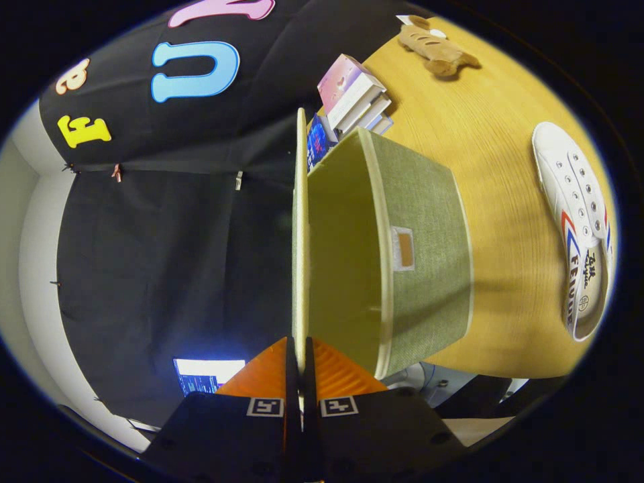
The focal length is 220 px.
Between the spot at (x=231, y=210) and the box at (x=403, y=268), what's closest to the camera?
the box at (x=403, y=268)

am i right that the spot at (x=336, y=406) is further from camera than the spot at (x=149, y=286)
Yes or no?
no

What is the Euclidean distance between the spot at (x=336, y=406) and the box at (x=403, y=268)? Roughly is fine.
around 14 cm

Between the spot at (x=322, y=127) and the spot at (x=249, y=302), which is nearer the lens?
the spot at (x=322, y=127)

